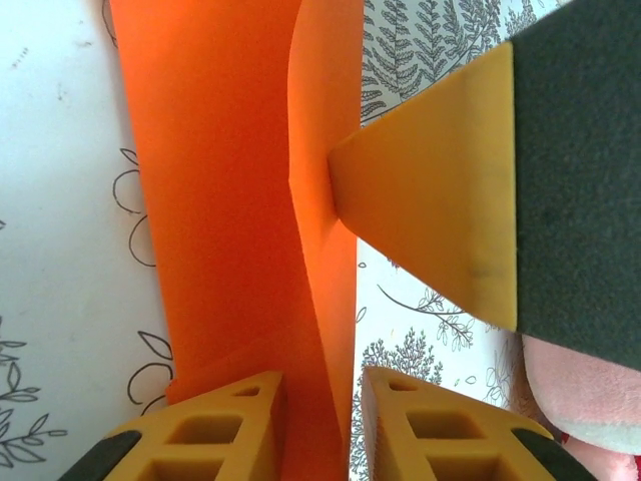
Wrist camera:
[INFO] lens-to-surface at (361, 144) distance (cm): 6.7
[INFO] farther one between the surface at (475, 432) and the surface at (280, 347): surface at (280, 347)
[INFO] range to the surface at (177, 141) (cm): 8.0
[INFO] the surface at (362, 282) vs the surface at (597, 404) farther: surface at (597, 404)
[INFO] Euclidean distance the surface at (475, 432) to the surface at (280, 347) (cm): 4.2
